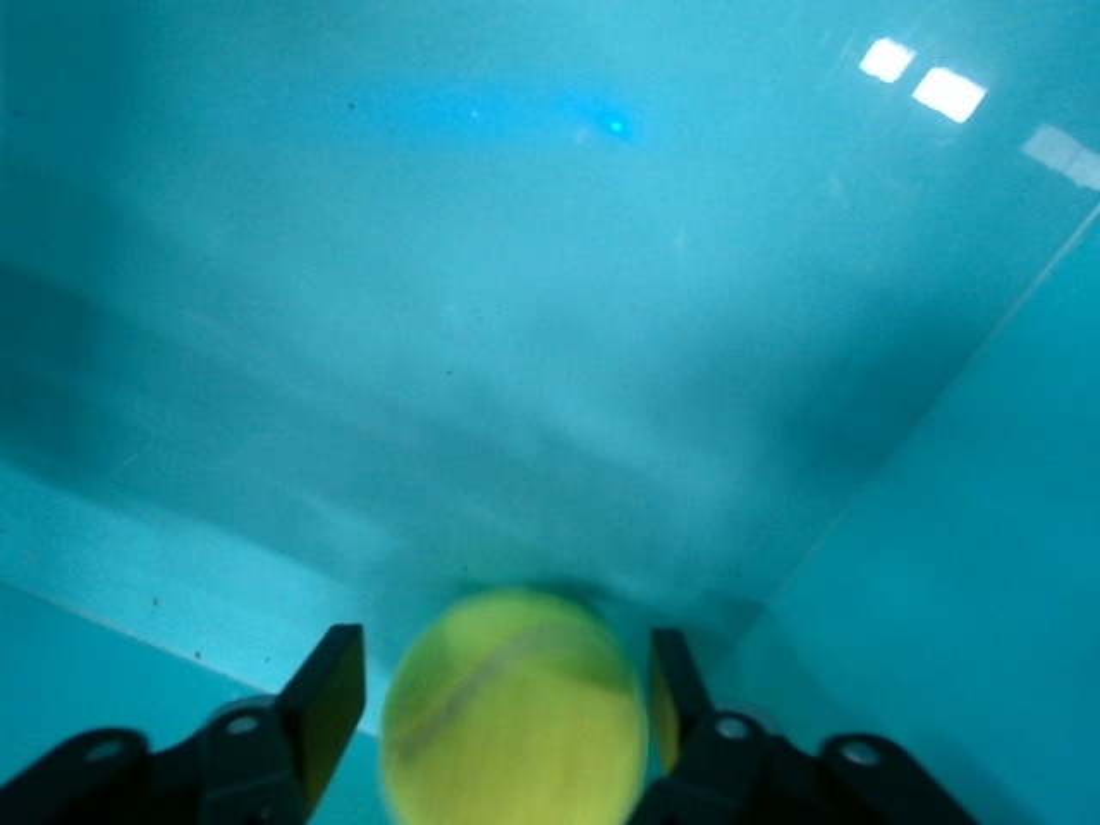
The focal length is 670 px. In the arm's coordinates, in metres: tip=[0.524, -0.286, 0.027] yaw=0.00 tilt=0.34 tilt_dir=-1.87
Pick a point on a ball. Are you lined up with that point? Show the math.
Ball: at (513, 714)
Going straight down, the gripper lands at: (510, 655)
Gap right in the image ≈ 0.001 m
Gap up in the image ≈ -0.008 m
Image right, in the arm's axes = (cos(yaw), sin(yaw)) = (cos(0.00), sin(0.00)) = (1.000, 0.000)
Image up, in the arm's axes = (-sin(yaw), cos(yaw)) = (0.000, 1.000)
Move = gap right × image right + gap up × image up = 0.001 × (1.000, 0.000) + (-0.008) × (0.000, 1.000) = (0.001, -0.008) m
Target = tip + move = (0.524, -0.286) + (0.001, -0.008) = (0.525, -0.294) m
Distance to move = √(0.001² + (-0.008)²) = 0.008 m
Lined up (within 0.02 m)? 0.008 < 0.02, so yes
